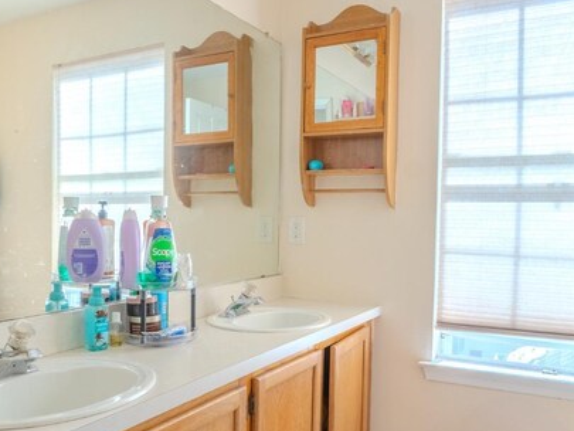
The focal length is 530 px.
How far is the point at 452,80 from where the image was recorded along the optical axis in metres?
2.35

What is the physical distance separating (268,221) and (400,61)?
3.05 feet

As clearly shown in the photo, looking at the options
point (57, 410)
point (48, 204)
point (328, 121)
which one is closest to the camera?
point (57, 410)

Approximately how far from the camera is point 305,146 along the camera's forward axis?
2.48m

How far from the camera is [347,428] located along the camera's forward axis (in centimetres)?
216

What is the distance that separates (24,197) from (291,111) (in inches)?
58.4

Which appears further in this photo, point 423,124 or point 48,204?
point 423,124

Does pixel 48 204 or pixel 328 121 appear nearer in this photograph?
pixel 48 204

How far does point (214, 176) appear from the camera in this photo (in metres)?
2.30

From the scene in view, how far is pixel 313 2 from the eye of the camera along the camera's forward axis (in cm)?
261

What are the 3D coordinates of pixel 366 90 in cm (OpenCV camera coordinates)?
(34, -54, 237)

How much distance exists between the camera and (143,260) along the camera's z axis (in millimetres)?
1795

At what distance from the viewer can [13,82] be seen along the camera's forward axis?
139cm

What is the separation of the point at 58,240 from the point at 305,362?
0.88m

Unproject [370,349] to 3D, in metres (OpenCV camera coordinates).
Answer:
(0.37, 0.60, 2.40)

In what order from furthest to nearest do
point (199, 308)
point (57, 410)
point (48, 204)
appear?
point (199, 308) > point (48, 204) > point (57, 410)

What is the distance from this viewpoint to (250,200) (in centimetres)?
250

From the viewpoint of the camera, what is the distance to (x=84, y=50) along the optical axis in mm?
1599

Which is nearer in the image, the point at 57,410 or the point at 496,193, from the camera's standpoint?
the point at 57,410

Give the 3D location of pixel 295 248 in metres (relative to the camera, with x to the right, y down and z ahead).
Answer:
(0.04, 0.17, 2.63)

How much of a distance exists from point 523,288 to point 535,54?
3.05 ft

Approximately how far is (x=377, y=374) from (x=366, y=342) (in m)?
0.23

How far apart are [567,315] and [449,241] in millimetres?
522
